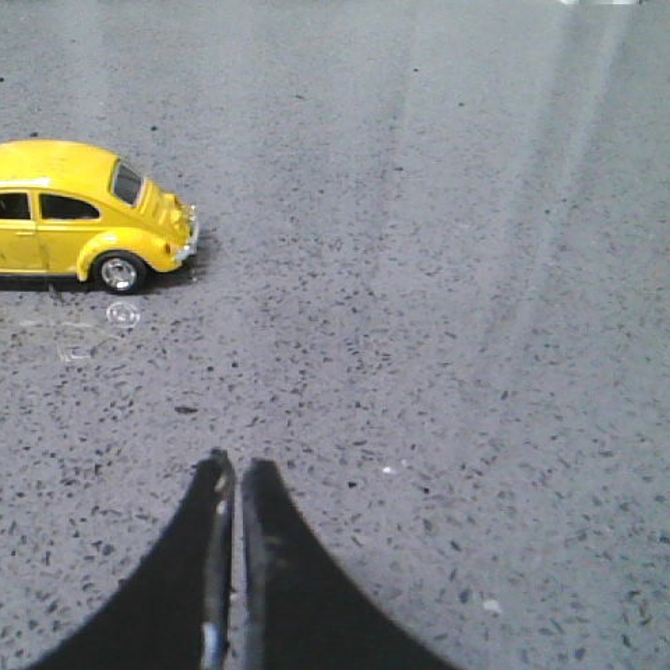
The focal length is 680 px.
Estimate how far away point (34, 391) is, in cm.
19.8
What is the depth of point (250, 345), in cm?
21.5
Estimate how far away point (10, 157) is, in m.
0.23
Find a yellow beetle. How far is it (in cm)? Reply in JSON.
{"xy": [39, 218], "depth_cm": 22.4}
